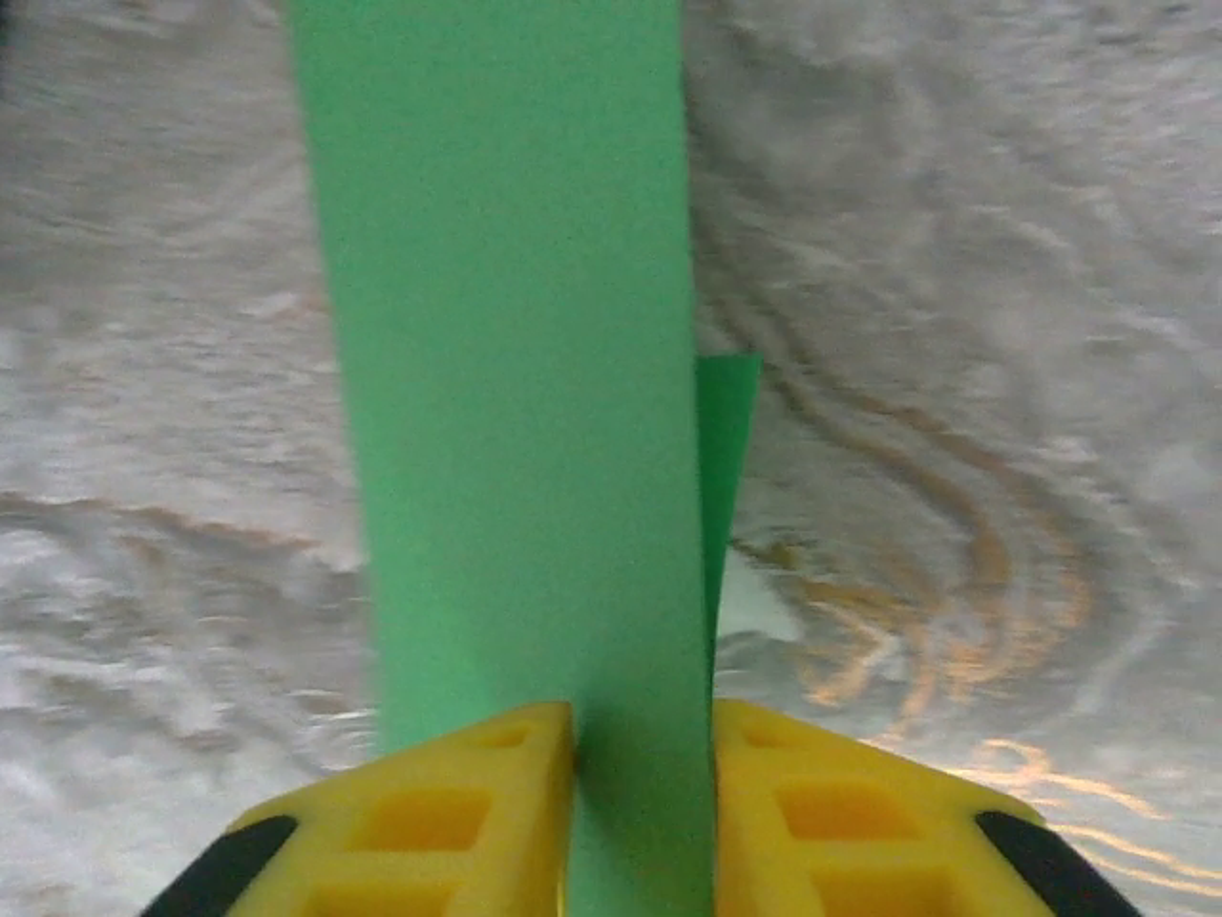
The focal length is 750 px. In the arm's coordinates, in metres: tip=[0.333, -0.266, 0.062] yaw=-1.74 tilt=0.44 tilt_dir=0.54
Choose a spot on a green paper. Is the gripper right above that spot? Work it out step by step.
Green paper: pixel (499, 163)
Where the gripper would land: (630, 741)
Offset right in the picture ≈ -0.023 m
Offset up in the picture ≈ 0.075 m
Picture right, in the arm's axes = (cos(yaw), sin(yaw)) = (cos(-1.74), sin(-1.74)) = (-0.168, -0.986)
Picture up, in the arm's axes = (-sin(yaw), cos(yaw)) = (0.986, -0.168)
Move = offset right × picture right + offset up × picture up = -0.023 × (-0.168, -0.986) + 0.075 × (0.986, -0.168) = (0.078, 0.010) m
Target = tip + move = (0.333, -0.266) + (0.078, 0.010) = (0.411, -0.256) m
Length of the move = √(0.078² + 0.010²) = 0.079 m
Lined up (within 0.02 m)? 0.079 ≥ 0.02, so no
